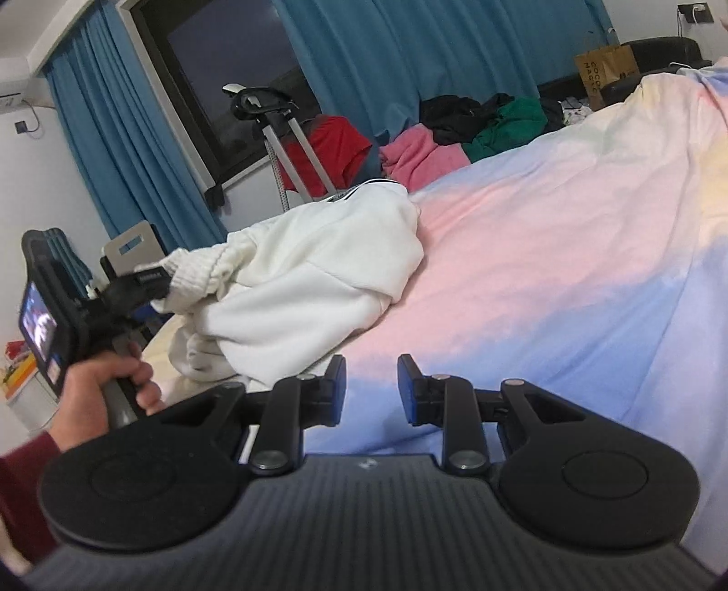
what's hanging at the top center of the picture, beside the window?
a blue curtain
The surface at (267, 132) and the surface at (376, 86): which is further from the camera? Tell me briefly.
The surface at (376, 86), I'd say.
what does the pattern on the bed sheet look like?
It has soft, blurry patches of pastel pink, blue and white, like tie-dye.
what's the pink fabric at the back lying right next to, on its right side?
a dark green piece of fabric
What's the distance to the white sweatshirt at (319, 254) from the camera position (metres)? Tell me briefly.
The white sweatshirt at (319, 254) sits about 0.298 m away.
